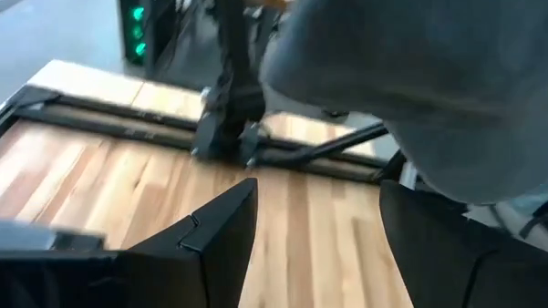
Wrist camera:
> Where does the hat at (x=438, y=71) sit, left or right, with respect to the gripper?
right
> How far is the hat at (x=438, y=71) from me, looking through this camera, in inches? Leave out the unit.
3.3
